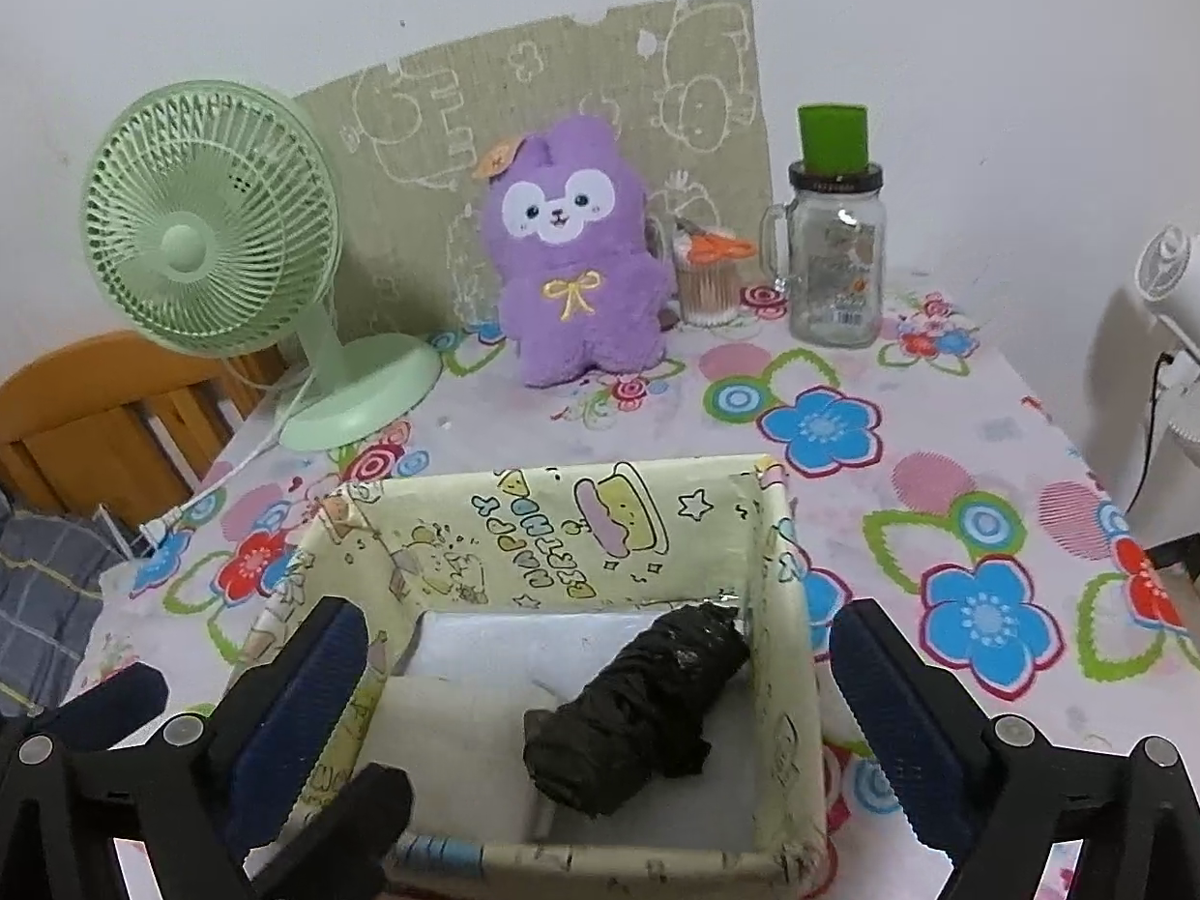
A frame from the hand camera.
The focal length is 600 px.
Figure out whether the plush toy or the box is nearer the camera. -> box
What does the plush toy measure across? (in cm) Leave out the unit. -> 12.4
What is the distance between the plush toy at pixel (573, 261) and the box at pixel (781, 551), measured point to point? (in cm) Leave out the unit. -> 31.2
